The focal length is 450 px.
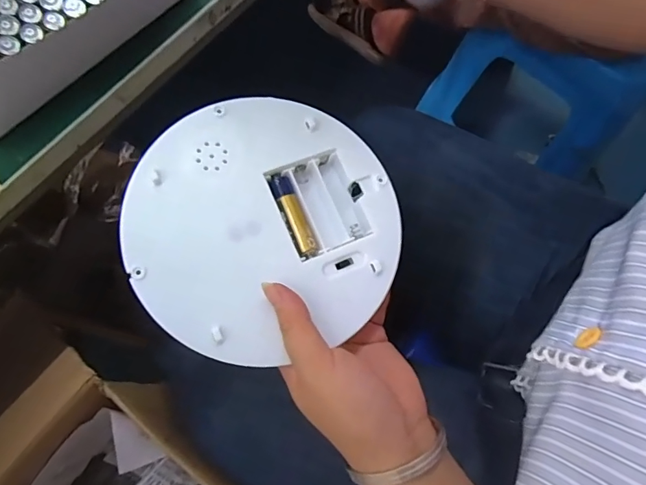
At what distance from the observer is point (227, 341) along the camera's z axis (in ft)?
0.77

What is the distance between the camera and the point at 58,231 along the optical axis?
66.1 centimetres

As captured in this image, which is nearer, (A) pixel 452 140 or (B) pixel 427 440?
(B) pixel 427 440

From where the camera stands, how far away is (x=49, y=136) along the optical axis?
28.5 cm

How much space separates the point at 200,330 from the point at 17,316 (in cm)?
31.6

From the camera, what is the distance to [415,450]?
228 mm

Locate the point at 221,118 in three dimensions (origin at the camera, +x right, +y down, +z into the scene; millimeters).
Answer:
(-59, -72, 262)

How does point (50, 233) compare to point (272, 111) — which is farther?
point (50, 233)

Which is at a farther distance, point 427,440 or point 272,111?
point 272,111

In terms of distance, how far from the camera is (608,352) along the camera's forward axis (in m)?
0.19

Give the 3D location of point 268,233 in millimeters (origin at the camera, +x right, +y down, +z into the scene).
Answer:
(-31, -5, 254)

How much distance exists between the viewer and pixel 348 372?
0.22 metres

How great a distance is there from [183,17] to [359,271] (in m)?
0.23

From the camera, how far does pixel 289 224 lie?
0.852ft

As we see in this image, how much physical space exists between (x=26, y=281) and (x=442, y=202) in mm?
559

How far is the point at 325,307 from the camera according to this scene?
0.25 metres

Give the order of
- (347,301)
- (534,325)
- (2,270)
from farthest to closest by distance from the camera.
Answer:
(2,270), (534,325), (347,301)

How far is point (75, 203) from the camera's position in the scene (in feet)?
2.22

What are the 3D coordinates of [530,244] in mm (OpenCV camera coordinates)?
(193, 2, 417)

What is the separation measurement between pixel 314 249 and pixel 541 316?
250mm

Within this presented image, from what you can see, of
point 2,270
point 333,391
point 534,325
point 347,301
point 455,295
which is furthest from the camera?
point 2,270

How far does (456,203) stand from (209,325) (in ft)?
0.96

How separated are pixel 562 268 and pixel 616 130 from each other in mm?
777
